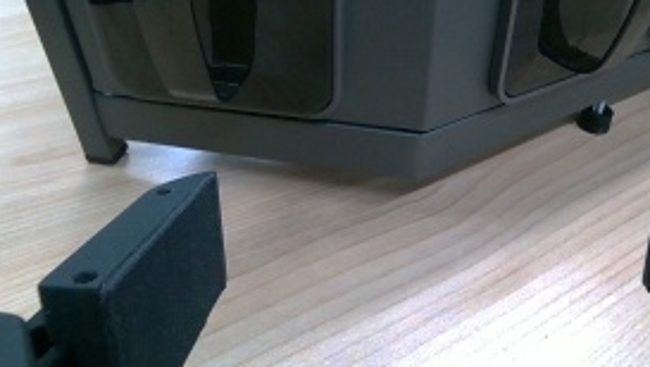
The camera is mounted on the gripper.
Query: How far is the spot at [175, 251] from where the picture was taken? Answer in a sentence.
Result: It's roughly 8.3 centimetres from the lens.
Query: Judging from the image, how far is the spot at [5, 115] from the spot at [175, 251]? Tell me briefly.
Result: 19.6 centimetres
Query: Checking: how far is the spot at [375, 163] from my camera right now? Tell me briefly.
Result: Depth: 17.6 centimetres.
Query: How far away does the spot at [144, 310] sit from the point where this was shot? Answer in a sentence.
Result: It's 7.4 centimetres away.
